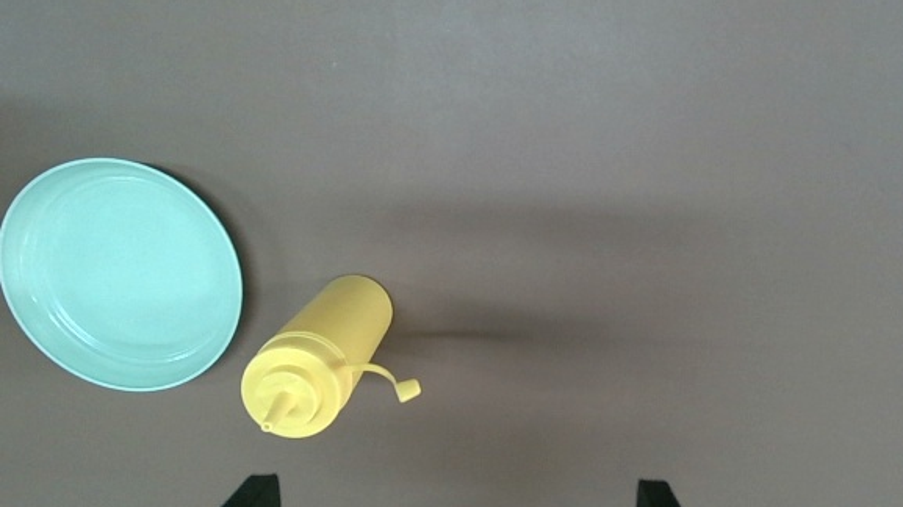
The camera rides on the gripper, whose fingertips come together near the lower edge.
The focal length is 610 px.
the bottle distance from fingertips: 231 mm
